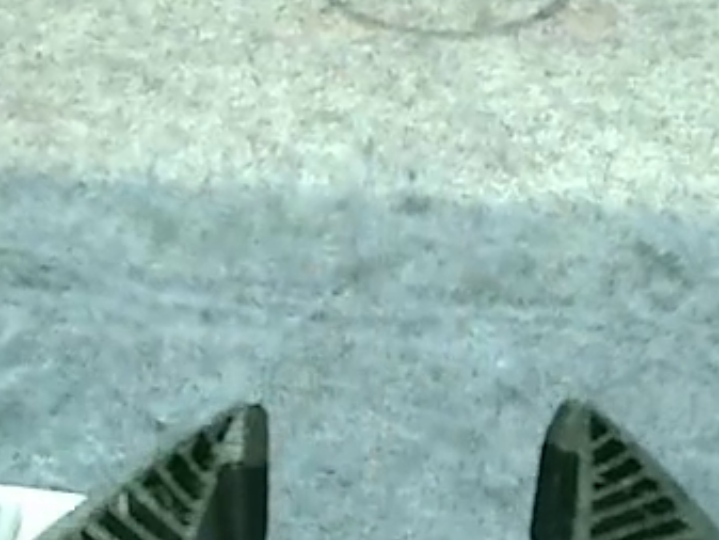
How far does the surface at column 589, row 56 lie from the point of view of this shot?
The camera is separated from the surface at column 589, row 56 by 27.2 centimeters.

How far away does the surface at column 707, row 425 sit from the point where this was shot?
The image puts the surface at column 707, row 425 at a depth of 21.6 centimeters.

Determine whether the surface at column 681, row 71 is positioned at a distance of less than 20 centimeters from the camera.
no

